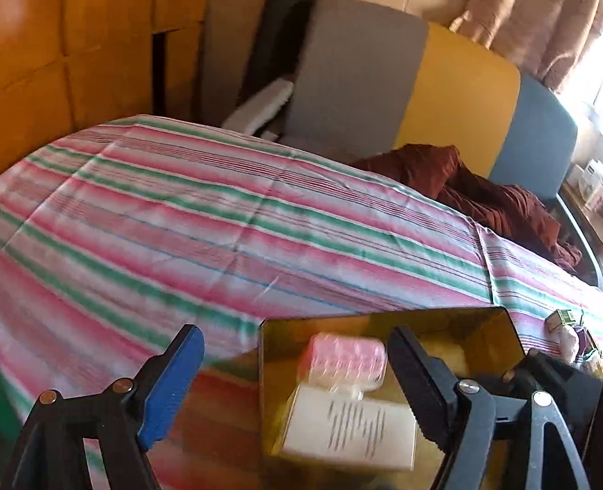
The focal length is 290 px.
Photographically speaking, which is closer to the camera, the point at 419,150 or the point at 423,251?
the point at 423,251

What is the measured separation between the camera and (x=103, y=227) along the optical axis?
30.0 centimetres

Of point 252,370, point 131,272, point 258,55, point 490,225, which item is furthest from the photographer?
point 258,55

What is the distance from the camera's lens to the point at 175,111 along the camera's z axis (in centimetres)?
97.5

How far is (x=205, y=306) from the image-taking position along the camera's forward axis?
0.264 m

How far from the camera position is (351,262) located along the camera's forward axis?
336 millimetres

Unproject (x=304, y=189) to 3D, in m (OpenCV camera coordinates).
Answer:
(0.004, -0.081, 0.413)

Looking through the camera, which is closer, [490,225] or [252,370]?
[252,370]

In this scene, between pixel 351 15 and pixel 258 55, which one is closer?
pixel 351 15

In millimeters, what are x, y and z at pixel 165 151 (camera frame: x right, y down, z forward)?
(-228, -159, 426)

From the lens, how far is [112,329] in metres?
0.223

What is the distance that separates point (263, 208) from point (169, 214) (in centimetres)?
12.4

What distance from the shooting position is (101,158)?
0.391 meters

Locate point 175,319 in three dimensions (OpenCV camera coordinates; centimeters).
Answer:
(-12.0, 7.0, 24.8)

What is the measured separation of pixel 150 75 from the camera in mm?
761

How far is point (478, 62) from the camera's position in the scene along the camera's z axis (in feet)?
2.193

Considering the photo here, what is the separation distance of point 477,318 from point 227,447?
0.282 m

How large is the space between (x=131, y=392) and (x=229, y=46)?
133.4cm

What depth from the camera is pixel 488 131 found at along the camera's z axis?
76.9cm

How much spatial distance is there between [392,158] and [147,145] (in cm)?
48.3

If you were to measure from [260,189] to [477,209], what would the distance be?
445 mm

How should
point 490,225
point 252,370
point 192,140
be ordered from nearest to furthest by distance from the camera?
1. point 252,370
2. point 192,140
3. point 490,225

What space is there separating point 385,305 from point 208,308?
18.7 centimetres
